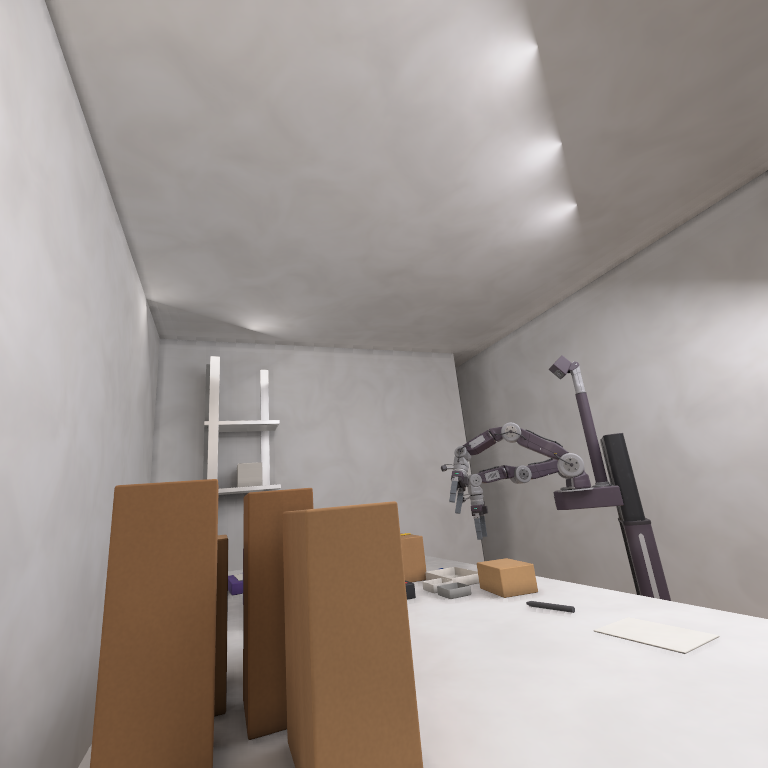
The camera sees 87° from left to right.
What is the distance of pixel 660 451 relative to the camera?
2.614 metres

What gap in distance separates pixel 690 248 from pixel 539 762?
287.2cm

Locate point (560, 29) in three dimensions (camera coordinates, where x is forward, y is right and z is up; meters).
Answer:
(1.371, 0.596, 1.197)

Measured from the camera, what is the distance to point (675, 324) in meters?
2.540

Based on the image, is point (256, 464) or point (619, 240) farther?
point (256, 464)

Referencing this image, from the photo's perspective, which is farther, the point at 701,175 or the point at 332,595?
the point at 701,175

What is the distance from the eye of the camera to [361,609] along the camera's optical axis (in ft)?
1.673

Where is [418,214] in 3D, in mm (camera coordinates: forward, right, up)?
(2199, 187, 918)

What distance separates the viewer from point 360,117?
63.56 inches

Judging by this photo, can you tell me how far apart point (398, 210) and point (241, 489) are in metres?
2.203

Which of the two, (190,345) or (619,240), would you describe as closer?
(619,240)

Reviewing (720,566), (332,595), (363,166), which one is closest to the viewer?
(332,595)

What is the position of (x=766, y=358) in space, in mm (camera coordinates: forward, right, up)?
(2112, 1990, 133)

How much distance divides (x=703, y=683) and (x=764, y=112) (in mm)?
2302

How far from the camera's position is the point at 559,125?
173.7cm

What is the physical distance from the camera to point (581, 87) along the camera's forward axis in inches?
62.18

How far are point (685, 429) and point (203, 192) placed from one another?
9.803 ft

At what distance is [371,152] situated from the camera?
70.10 inches

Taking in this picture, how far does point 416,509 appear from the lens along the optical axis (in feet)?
12.294

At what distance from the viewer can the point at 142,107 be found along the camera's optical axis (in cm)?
149.4

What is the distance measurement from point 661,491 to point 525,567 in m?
1.788

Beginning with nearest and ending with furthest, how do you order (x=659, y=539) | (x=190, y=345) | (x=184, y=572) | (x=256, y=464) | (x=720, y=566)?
1. (x=184, y=572)
2. (x=720, y=566)
3. (x=659, y=539)
4. (x=256, y=464)
5. (x=190, y=345)

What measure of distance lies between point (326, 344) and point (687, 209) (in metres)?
2.817
